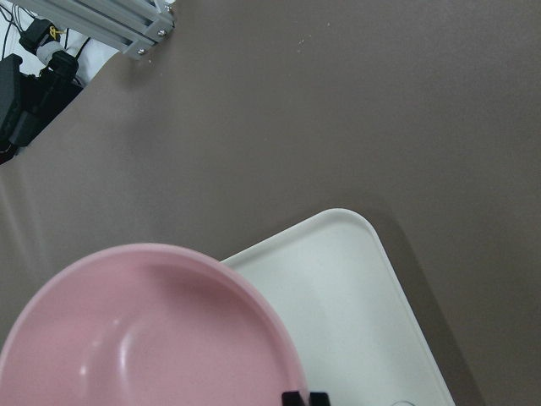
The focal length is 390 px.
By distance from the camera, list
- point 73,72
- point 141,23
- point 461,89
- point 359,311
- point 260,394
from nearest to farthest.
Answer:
point 260,394, point 461,89, point 359,311, point 141,23, point 73,72

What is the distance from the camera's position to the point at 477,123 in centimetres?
28.2

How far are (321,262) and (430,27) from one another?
20.5 centimetres

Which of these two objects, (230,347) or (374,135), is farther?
(374,135)

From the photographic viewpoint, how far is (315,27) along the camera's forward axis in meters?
0.346

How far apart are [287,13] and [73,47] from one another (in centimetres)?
44.0

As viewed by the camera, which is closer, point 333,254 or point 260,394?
point 260,394

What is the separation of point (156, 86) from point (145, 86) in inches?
0.68

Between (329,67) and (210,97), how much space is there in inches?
5.06

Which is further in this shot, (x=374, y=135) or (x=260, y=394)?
(x=374, y=135)

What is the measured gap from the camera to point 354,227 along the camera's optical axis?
0.321 m

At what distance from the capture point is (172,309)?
0.217m

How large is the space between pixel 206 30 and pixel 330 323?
1.026 ft

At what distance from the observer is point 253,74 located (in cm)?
37.6

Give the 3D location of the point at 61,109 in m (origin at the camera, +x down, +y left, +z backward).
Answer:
(-0.139, 0.317, -0.589)

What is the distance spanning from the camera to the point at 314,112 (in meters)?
0.344

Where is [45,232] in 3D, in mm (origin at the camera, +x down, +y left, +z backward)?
(42, 310, -535)

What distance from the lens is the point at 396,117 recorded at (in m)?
0.310

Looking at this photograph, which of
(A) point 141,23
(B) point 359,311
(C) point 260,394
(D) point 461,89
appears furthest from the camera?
(A) point 141,23

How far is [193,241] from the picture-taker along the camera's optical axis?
1.334 feet

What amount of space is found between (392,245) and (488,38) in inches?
6.54

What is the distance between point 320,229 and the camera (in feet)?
1.101

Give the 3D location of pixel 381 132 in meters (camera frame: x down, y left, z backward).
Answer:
(-0.056, -0.089, -0.315)
